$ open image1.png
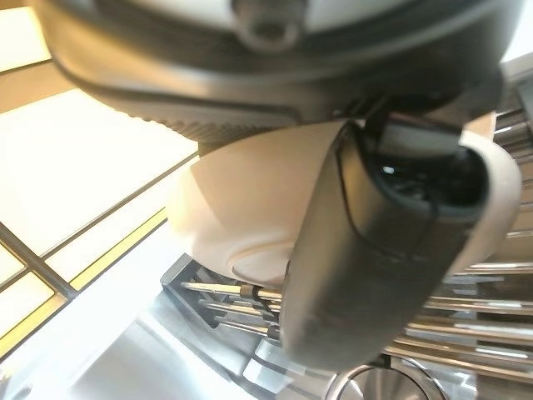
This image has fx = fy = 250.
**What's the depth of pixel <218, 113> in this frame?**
Approx. 6.6 cm

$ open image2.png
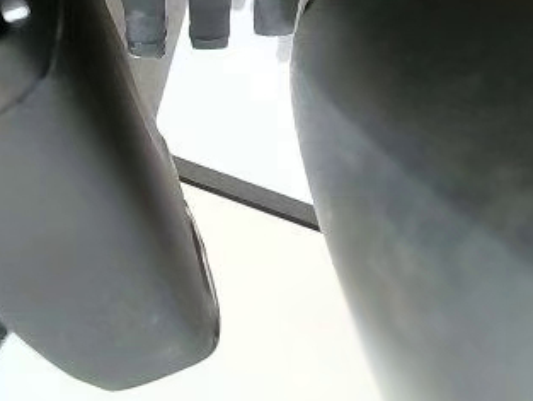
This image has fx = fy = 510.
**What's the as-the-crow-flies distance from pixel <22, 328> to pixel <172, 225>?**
Approx. 2.6 cm

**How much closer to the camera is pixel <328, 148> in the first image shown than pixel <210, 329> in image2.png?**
2.9 cm

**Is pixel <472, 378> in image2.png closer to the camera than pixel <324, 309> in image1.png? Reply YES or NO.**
YES

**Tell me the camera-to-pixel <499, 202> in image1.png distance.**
Approx. 7.2 cm

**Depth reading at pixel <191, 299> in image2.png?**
Approx. 8.0 cm

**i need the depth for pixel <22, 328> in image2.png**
Approx. 6.9 cm

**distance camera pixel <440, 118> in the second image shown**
Approx. 7.7 cm

